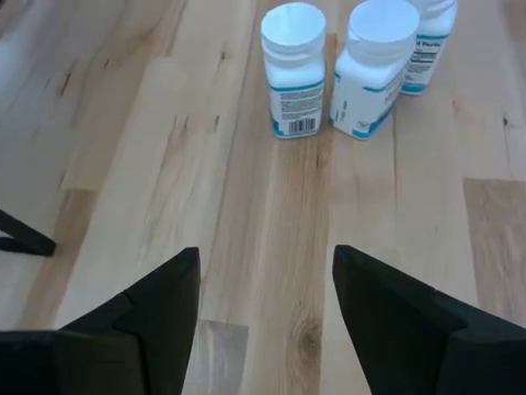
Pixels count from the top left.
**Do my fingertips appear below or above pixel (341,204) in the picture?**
below

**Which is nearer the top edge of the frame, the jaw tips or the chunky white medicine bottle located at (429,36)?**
the chunky white medicine bottle located at (429,36)

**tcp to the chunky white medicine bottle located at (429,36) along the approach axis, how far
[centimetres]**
15.4 cm

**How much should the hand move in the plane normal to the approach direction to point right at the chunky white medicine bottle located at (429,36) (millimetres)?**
116 mm to the right and 78 mm up

